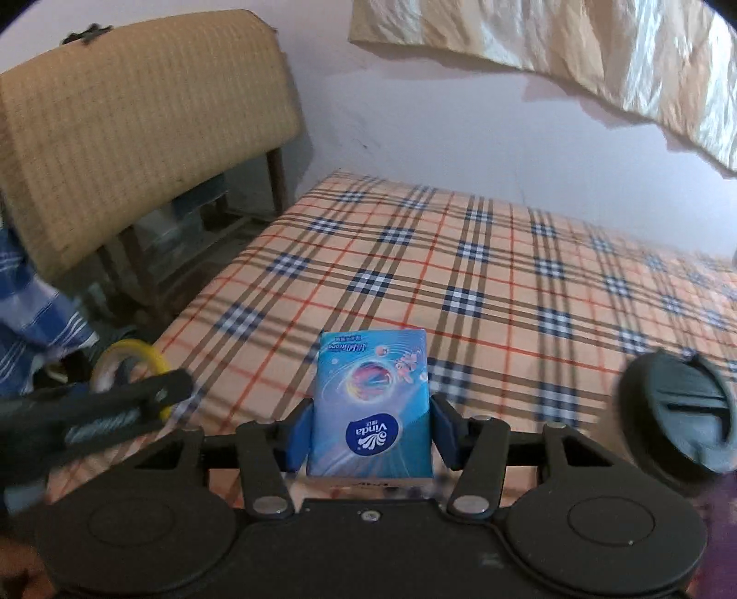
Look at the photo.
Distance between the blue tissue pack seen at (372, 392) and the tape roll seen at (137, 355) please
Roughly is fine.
0.14 meters
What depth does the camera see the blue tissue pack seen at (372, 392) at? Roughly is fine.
0.13 meters
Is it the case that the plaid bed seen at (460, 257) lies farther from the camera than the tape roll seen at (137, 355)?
yes
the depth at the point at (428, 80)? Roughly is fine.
0.73 meters
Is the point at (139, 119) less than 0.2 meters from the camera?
no
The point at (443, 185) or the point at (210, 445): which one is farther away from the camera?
the point at (443, 185)
